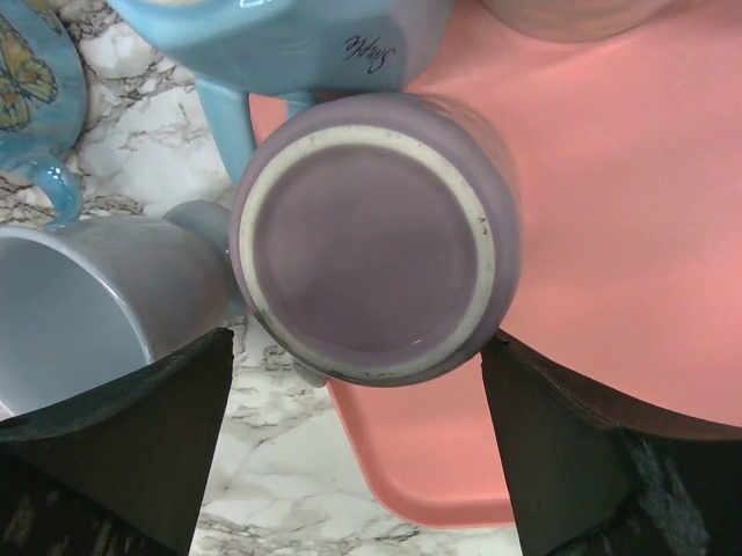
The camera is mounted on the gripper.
1. To come in line with the gripper, should the pink tray at [622, 126] be moved right or left in this photo?
Left
2. Moving the pink tray at [622, 126] horizontally to reach the pale blue mug at [286, 49]: right or left?
Left
3. camera-relative depth of the pale blue mug at [286, 49] versus the pink tray at [622, 126]: farther or closer?
Closer
